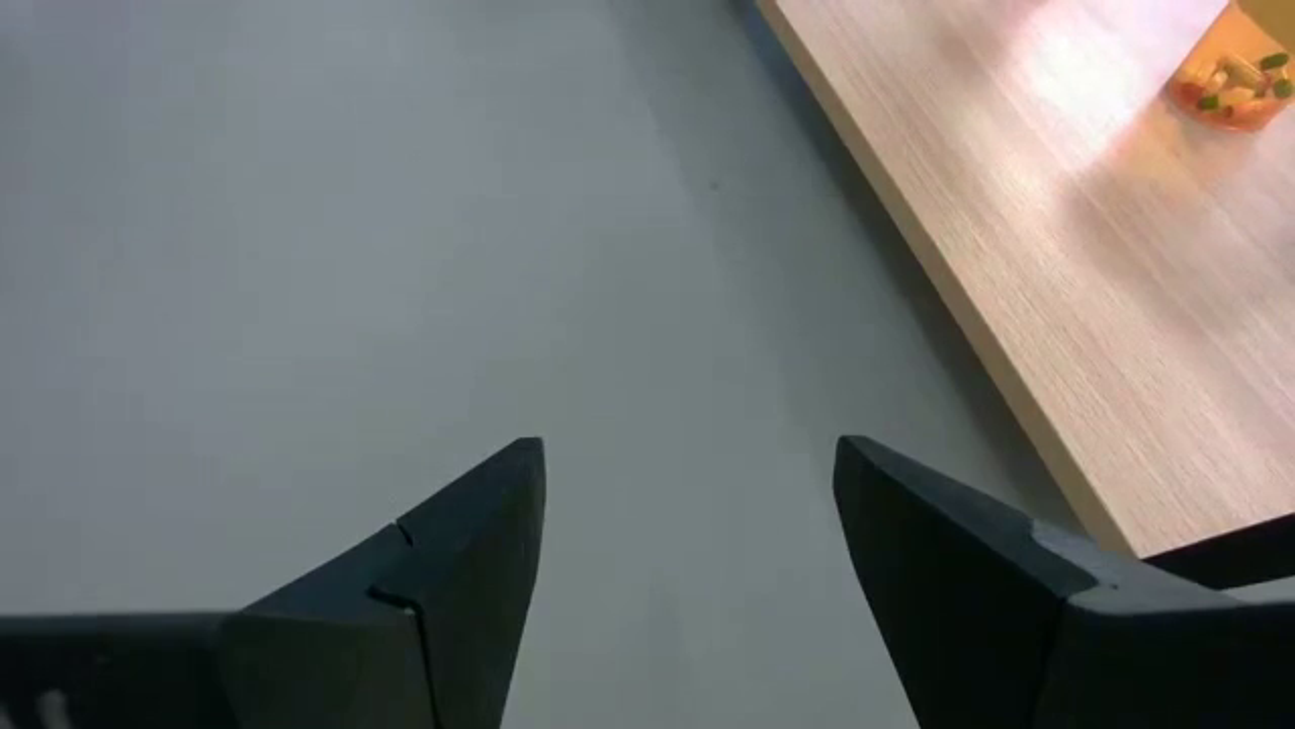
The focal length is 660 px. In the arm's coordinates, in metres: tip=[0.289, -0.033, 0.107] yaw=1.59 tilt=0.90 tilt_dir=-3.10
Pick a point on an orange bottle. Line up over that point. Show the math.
Orange bottle: at (1235, 77)
Spot straight below the gripper: (685, 610)
Offset right in the picture ≈ 0.207 m
Offset up in the picture ≈ 0.178 m
Picture right, in the arm's axes = (cos(yaw), sin(yaw)) = (cos(1.59), sin(1.59)) = (-0.019, 1.000)
Picture up, in the arm's axes = (-sin(yaw), cos(yaw)) = (-1.000, -0.019)
Move = offset right × picture right + offset up × picture up = 0.207 × (-0.019, 1.000) + 0.178 × (-1.000, -0.019) = (-0.182, 0.204) m
Target = tip + move = (0.289, -0.033) + (-0.182, 0.204) = (0.107, 0.171) m
Distance to move = √((-0.182)² + 0.204²) = 0.273 m
Lined up to begin with (within 0.02 m)? 0.273 ≥ 0.02, so no
